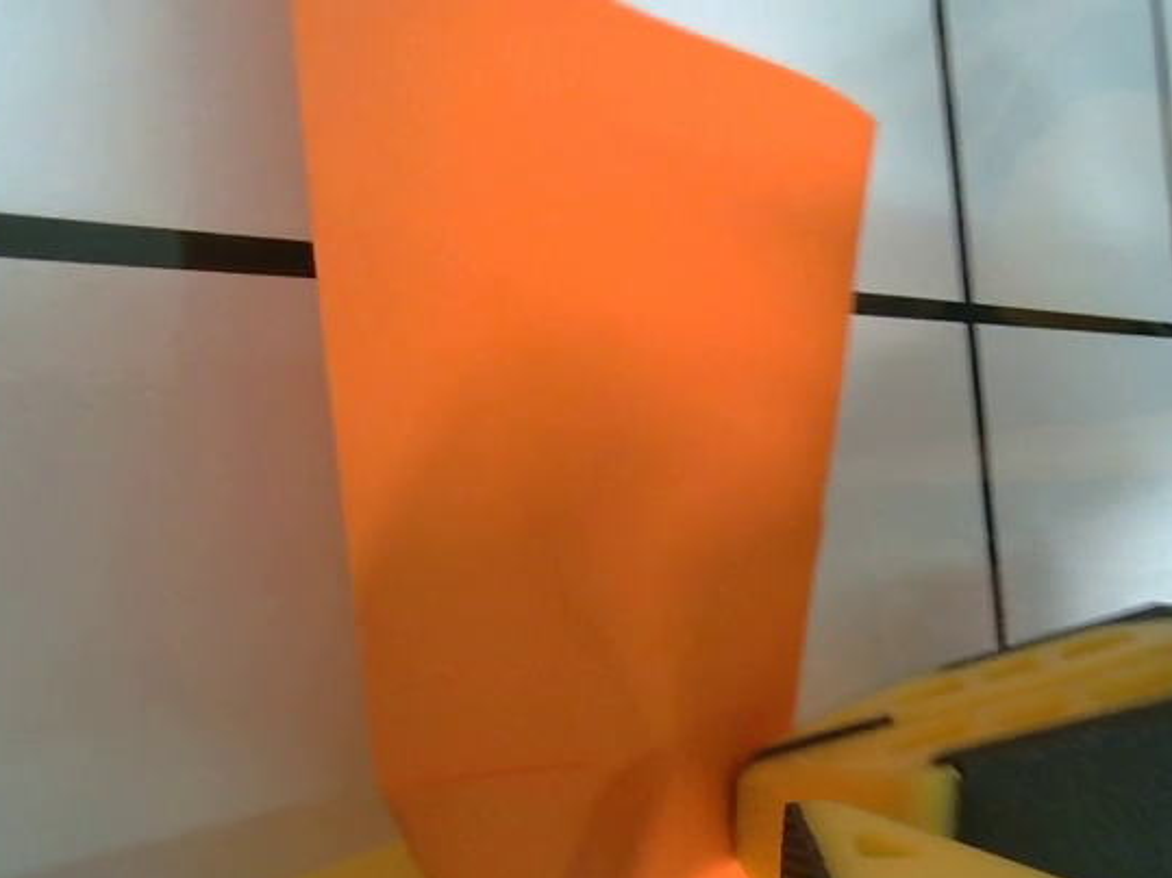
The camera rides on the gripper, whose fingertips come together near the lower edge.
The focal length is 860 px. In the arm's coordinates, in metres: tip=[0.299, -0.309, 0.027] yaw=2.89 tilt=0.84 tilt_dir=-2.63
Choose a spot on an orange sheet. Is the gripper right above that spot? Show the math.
Orange sheet: at (588, 216)
Spot straight below the gripper: (611, 816)
Gap right in the picture ≈ -0.004 m
Gap up in the picture ≈ 0.074 m
Picture right, in the arm's axes = (cos(yaw), sin(yaw)) = (cos(2.89), sin(2.89)) = (-0.969, 0.249)
Picture up, in the arm's axes = (-sin(yaw), cos(yaw)) = (-0.249, -0.969)
Move = gap right × picture right + gap up × picture up = -0.004 × (-0.969, 0.249) + 0.074 × (-0.249, -0.969) = (-0.015, -0.073) m
New position = tip + move = (0.299, -0.309) + (-0.015, -0.073) = (0.284, -0.382) m
Length of the move = √((-0.015)² + (-0.073)²) = 0.075 m
Lined up (within 0.02 m)? 0.075 ≥ 0.02, so no
